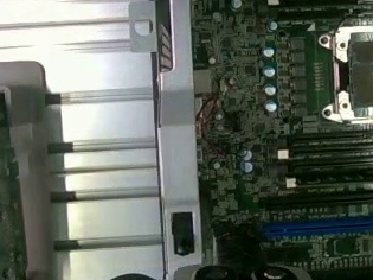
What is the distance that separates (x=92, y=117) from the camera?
382 mm

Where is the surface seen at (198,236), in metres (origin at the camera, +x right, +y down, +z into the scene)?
(0.006, 0.043, 0.217)

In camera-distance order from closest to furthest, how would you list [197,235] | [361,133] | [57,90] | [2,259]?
[197,235] → [2,259] → [361,133] → [57,90]

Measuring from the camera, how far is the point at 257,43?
350mm

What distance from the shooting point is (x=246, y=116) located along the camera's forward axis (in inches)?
14.08

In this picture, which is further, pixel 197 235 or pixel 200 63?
pixel 200 63

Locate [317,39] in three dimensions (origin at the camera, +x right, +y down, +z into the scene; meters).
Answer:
(0.101, -0.077, 0.348)

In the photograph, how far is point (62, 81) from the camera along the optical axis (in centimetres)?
37.9

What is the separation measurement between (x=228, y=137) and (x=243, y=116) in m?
0.019

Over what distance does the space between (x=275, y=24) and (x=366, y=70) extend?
80 millimetres

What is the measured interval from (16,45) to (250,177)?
214 millimetres

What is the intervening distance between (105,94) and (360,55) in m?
0.204

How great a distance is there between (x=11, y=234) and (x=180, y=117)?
19.6cm

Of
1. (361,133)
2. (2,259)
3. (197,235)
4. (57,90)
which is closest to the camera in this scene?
(197,235)

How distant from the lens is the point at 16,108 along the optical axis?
0.347 meters

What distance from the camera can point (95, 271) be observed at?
398 millimetres

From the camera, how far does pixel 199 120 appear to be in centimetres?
34.6

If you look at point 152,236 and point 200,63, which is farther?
point 152,236

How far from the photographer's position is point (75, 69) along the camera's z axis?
378mm

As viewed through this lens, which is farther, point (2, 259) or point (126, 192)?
point (126, 192)

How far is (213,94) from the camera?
355 millimetres

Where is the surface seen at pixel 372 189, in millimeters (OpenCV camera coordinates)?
(145, 38, 360)

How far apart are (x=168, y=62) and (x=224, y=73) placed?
0.135 meters
